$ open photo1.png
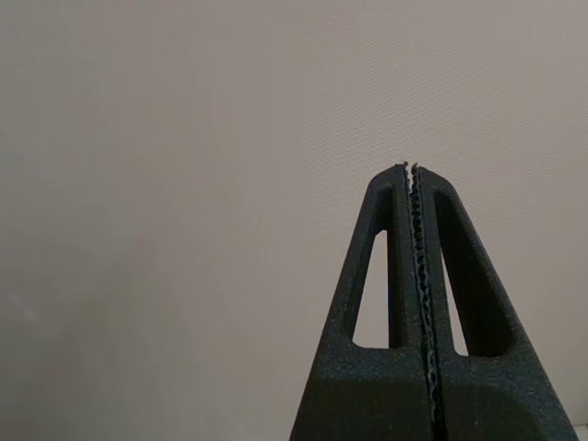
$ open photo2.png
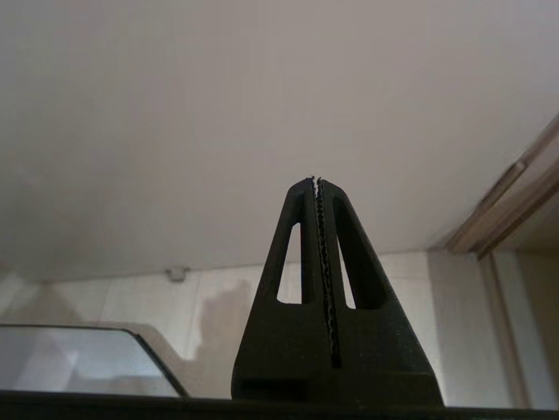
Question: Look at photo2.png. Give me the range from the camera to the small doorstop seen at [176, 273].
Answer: It's roughly 0.707 m from the lens.

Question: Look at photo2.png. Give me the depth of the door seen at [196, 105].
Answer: It's roughly 0.348 m from the lens.

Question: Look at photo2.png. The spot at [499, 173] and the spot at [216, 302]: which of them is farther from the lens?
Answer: I think the spot at [216, 302].

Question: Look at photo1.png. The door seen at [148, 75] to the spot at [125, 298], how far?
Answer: Straight line: 0.209 m.

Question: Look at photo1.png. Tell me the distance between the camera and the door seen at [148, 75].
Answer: About 0.330 m.

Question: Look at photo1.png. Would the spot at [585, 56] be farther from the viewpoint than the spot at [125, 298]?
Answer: No

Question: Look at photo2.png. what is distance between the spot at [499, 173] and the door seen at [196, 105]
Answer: Close to 0.430 m.

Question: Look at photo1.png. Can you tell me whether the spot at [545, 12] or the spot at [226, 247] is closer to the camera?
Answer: Pretty sure it's the spot at [545, 12].

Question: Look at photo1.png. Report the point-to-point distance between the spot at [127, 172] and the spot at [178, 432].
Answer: Estimated: 0.374 m.

